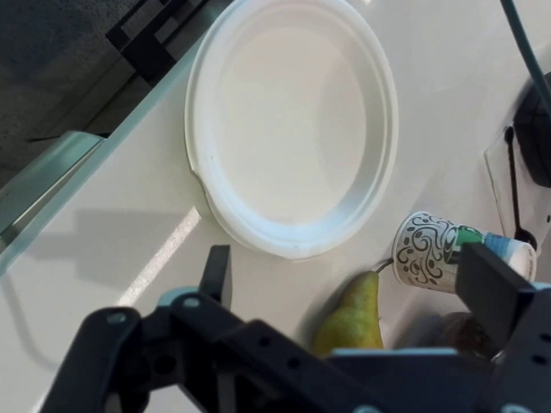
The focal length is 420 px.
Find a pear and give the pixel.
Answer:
(351, 315)

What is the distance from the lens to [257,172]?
0.346 meters

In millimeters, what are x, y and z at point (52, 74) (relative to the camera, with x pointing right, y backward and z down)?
(-549, -1029, -324)

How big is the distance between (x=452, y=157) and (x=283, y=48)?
0.263 metres

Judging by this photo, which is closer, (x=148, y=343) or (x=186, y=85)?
(x=148, y=343)

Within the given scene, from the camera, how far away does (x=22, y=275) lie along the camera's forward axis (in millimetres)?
261

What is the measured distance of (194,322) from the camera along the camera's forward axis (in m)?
0.106

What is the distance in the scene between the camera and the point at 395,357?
9.6cm

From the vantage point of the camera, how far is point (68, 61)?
104.2cm

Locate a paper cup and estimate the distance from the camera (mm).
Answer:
(425, 252), 437 mm

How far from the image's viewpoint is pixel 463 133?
1.648 ft

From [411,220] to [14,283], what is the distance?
0.375 m

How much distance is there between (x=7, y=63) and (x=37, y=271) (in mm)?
936

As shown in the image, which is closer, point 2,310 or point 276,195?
point 2,310

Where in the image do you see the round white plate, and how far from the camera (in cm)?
(290,115), 35.7 cm

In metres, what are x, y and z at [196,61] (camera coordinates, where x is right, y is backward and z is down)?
(-0.055, -0.293, -0.101)

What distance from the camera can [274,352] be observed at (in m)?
0.088

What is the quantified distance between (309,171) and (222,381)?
0.292 m

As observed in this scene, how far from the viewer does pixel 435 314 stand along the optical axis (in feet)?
1.758

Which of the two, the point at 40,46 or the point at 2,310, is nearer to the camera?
the point at 2,310
